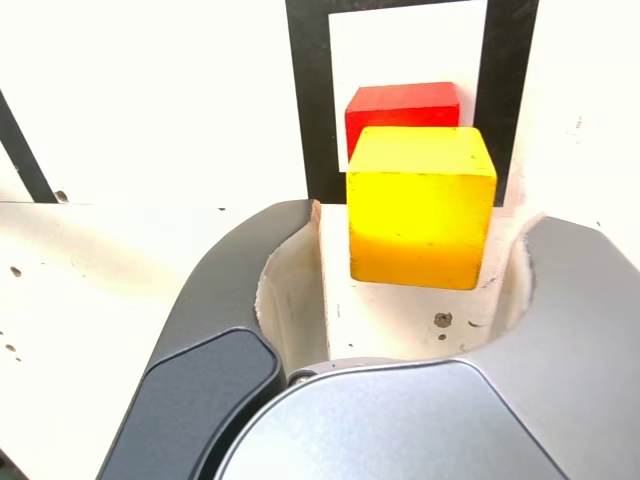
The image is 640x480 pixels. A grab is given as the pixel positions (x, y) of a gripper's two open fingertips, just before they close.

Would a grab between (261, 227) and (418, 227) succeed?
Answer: No

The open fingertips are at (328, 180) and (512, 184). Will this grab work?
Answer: Yes

